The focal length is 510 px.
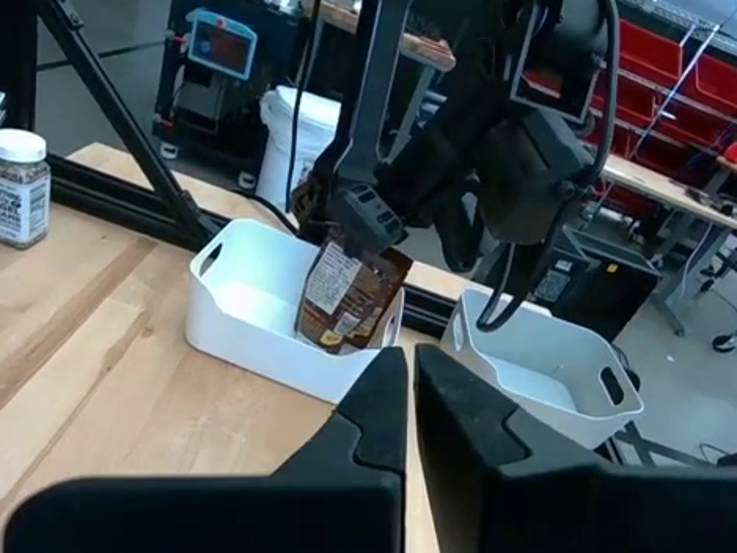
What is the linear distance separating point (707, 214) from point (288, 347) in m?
3.350

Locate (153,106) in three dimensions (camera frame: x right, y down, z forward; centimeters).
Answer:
(-125.1, -98.7, 290.5)

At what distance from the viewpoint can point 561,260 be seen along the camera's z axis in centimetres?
216.7

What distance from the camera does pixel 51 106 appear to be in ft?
8.358

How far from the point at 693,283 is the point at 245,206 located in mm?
3861

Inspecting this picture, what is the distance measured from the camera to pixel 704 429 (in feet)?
8.176

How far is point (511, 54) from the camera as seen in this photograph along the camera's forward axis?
1.084ft

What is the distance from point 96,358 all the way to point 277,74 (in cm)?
240.2

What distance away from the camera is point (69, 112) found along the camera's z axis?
2.577 metres

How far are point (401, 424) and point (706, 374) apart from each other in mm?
3584

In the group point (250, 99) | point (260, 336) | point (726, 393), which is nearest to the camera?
point (260, 336)

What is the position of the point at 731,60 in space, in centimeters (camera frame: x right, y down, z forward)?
(297.2, -177.2, 424.4)

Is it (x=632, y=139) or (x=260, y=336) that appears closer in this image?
(x=260, y=336)

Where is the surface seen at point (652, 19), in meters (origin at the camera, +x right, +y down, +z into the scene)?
(2.274, -2.058, 4.131)

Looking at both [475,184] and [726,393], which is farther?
[726,393]

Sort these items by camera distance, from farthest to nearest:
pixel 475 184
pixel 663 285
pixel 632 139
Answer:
pixel 632 139, pixel 663 285, pixel 475 184

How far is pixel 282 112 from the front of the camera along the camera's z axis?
2.175m

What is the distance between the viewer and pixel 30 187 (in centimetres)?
46.3

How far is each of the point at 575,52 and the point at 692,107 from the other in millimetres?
4388

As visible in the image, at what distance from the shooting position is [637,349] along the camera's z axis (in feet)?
9.746

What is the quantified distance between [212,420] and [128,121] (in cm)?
32.4

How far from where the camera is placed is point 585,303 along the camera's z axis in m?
2.366
